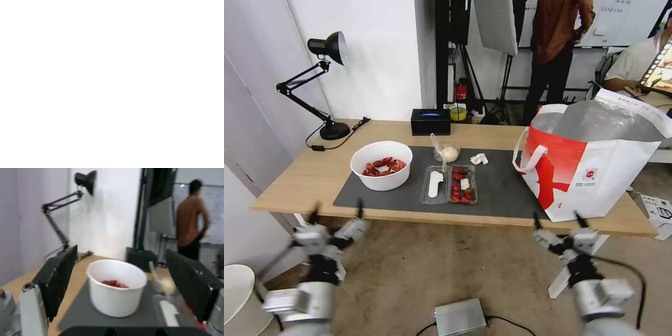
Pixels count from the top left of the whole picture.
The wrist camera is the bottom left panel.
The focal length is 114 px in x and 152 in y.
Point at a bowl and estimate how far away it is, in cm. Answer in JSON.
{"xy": [116, 290], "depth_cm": 35.0}
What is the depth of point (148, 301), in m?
0.492
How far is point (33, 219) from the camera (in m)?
0.944
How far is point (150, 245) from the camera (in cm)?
313.2
